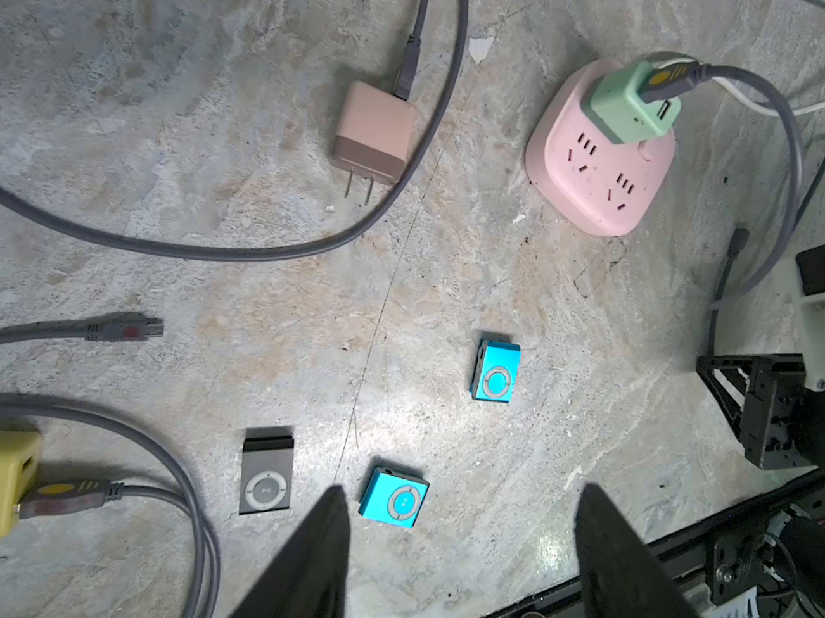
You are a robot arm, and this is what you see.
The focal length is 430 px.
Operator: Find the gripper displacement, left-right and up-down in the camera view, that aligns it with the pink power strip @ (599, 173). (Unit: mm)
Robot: Adjust 96 millimetres right and 4 millimetres up.
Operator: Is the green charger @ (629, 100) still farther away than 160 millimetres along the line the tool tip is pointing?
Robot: Yep
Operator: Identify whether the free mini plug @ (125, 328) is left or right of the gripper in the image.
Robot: Left, no doubt.
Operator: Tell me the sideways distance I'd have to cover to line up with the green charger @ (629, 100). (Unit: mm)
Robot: About 98 millimetres right.
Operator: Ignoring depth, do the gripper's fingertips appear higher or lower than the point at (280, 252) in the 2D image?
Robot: In the 2D image, the gripper's fingertips appear lower than the point at (280, 252).
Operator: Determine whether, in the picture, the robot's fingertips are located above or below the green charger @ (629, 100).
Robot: In the picture, the robot's fingertips are below the green charger @ (629, 100).
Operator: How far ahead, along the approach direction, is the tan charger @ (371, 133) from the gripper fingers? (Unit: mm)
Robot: 186 millimetres or so.
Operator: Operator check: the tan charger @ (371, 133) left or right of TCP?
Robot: The tan charger @ (371, 133)? left.
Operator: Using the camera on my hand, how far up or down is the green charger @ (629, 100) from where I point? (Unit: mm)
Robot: You need 53 millimetres up.
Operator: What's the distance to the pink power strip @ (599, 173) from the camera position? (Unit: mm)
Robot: I'd say 298 millimetres.
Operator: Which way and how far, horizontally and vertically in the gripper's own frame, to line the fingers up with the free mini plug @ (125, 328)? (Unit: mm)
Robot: Move 178 millimetres left and 44 millimetres down.
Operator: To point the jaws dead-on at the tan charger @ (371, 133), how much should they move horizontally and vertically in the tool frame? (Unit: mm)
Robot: Move 52 millimetres left and 37 millimetres up.
